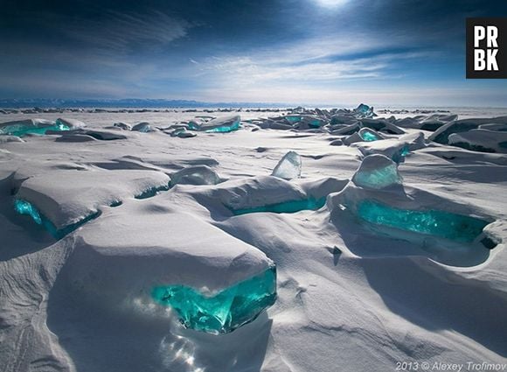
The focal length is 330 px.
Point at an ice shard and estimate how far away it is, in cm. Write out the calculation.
Pixel: (424, 221)
Edges: (357, 210), (482, 231)
Apparent span = √((482 - 357)² + (231 - 210)²) = 127 px
Real span ≈ 95.3 cm
Distance = focal length × real span / apparent span = 330 × 95.3 / 127 = 247.6 cm
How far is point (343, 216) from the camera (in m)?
2.615
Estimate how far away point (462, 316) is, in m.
1.690
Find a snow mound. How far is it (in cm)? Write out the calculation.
Pixel: (156, 256)
Edges: (69, 259), (263, 254)
Apparent span = √((263 - 69)² + (259 - 254)²) = 194 px
Real span ≈ 101.5 cm
Distance = focal length × real span / apparent span = 330 × 101.5 / 194 = 172.7 cm
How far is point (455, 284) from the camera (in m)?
1.832
